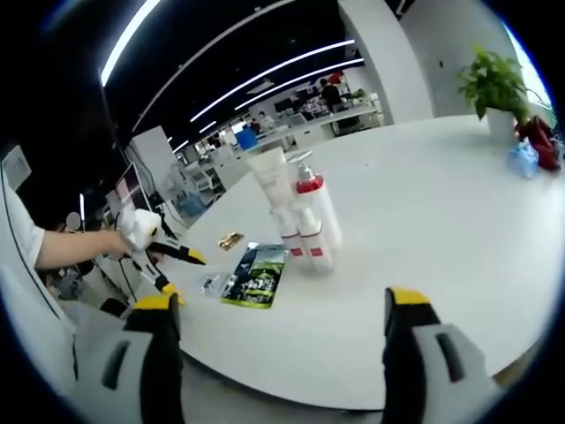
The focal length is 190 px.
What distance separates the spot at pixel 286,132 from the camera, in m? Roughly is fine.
I'd estimate 2.89 metres.

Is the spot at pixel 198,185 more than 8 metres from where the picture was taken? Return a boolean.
false

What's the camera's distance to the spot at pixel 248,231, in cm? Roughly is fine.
About 48 centimetres from the camera.

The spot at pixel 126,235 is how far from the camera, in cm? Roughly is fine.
Depth: 24 centimetres.

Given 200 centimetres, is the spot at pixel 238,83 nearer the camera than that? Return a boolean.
false

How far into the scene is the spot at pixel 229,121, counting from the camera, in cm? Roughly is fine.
It's about 499 centimetres away.

